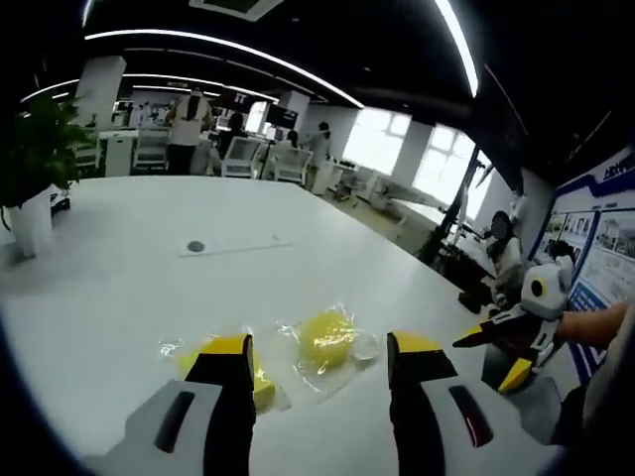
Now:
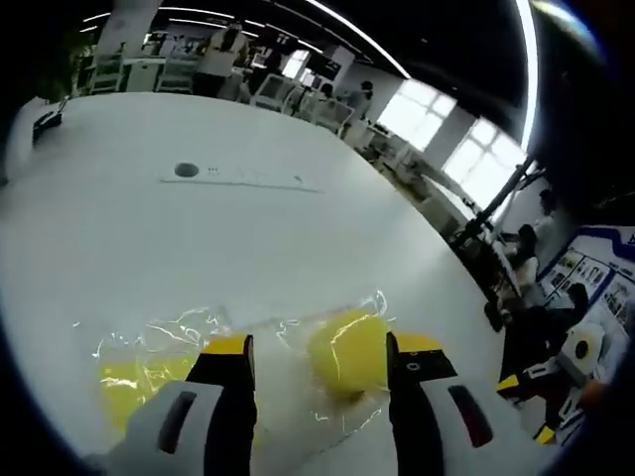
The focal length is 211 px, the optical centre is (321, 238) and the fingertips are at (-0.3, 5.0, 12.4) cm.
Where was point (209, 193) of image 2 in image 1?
[216, 260]
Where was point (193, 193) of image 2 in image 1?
[206, 263]
